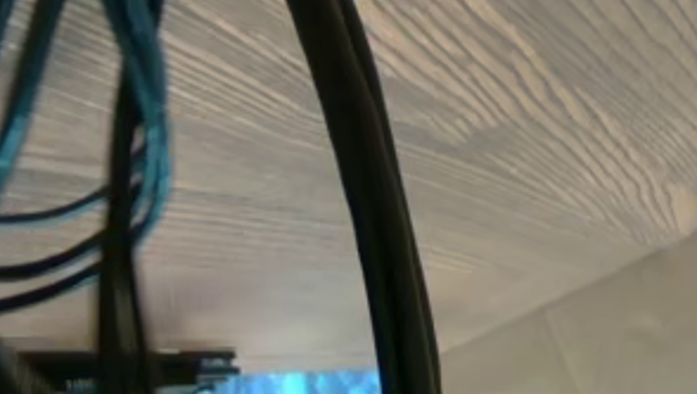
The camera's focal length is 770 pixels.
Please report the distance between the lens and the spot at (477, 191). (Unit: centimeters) 49.8 centimeters
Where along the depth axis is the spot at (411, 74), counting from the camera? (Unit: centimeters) 34.2 centimeters
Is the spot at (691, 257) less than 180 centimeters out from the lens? Yes
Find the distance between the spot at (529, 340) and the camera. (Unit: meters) 0.943 meters
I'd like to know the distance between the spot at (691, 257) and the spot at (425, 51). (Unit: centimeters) 64.6 centimeters
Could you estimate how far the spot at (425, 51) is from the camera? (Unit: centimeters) 32.7 centimeters
